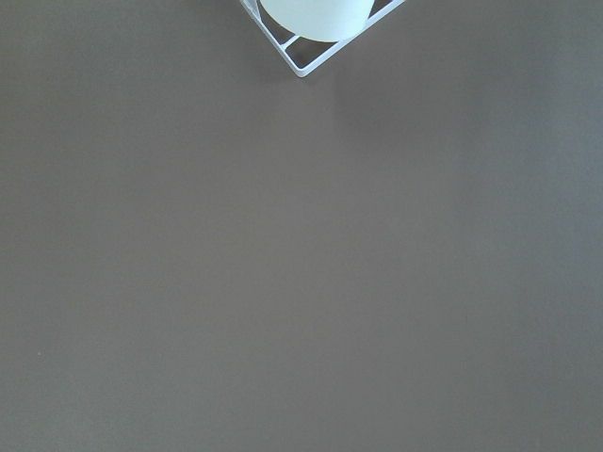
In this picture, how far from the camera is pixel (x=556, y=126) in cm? About 35.5 cm
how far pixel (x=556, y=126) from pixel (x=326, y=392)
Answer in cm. About 28.5 cm
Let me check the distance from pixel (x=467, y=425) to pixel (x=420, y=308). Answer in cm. About 10.0 cm
